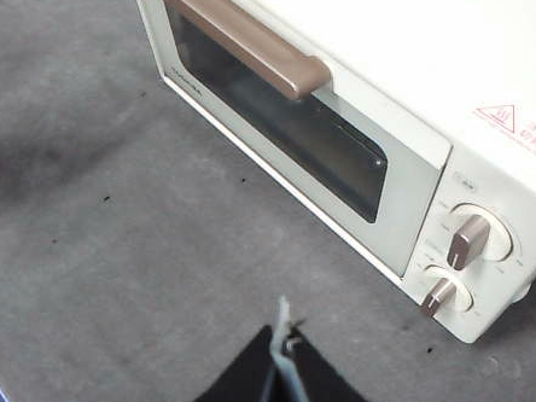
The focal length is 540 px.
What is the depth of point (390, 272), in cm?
40.9
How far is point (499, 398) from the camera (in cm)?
39.6
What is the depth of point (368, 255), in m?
0.417
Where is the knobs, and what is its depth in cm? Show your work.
Position in the image: (473, 239)
Endpoints: (453, 237), (510, 237)
Size in pixels = 510 - 453 = 57 px
Actual size: about 2.7 cm
Depth = focal length * actual size / size in pixels = 540 * 2.7 / 57 = 25.6 cm
